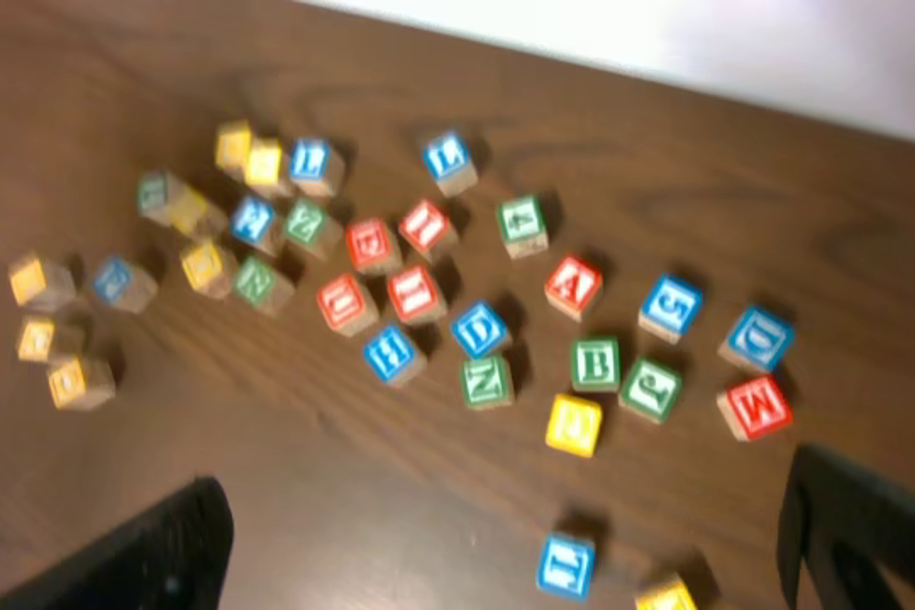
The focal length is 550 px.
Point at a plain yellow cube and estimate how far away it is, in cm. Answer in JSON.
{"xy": [575, 414], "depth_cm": 35.1}
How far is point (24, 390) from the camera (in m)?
0.481
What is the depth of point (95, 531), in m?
0.434
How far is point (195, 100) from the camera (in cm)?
52.4
